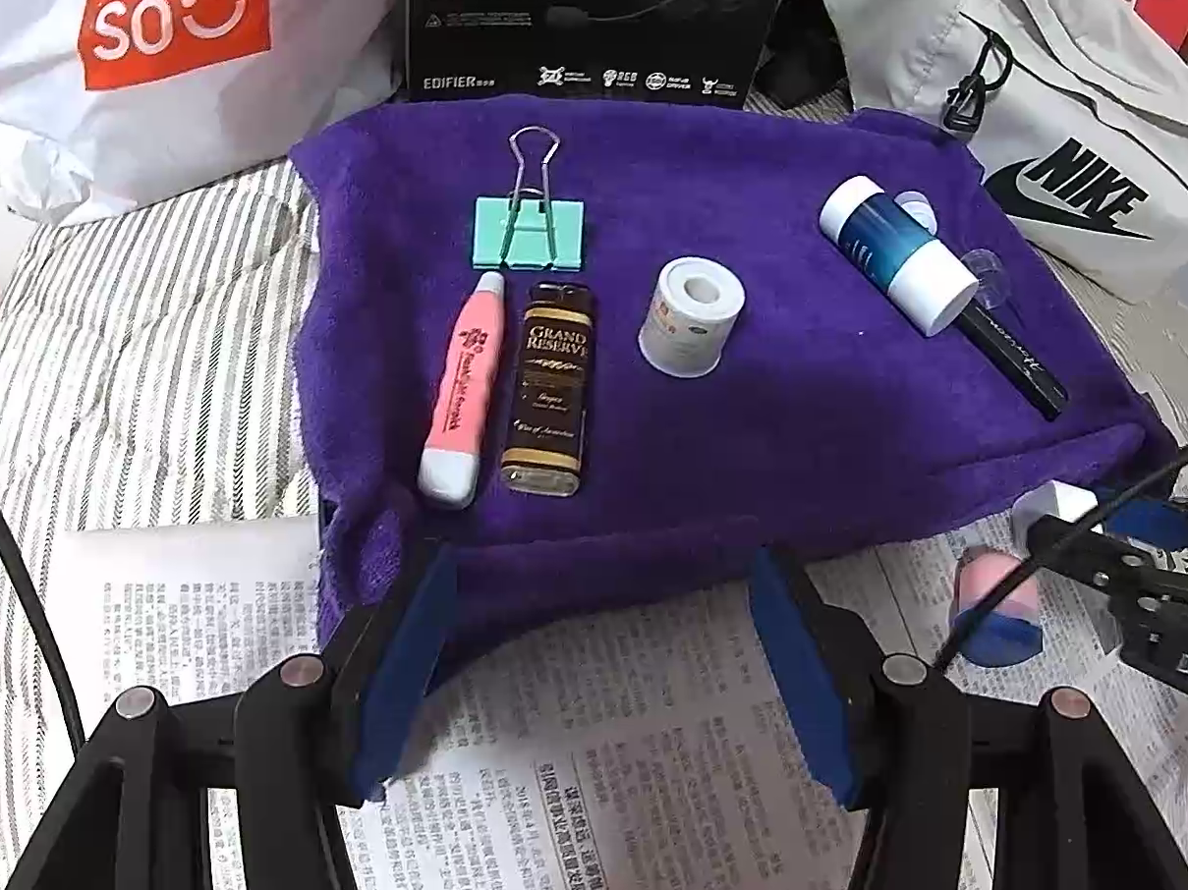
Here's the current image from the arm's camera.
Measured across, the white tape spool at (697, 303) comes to 27 mm.
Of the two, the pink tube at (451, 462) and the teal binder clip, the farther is the teal binder clip.
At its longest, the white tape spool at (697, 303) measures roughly 41 mm.
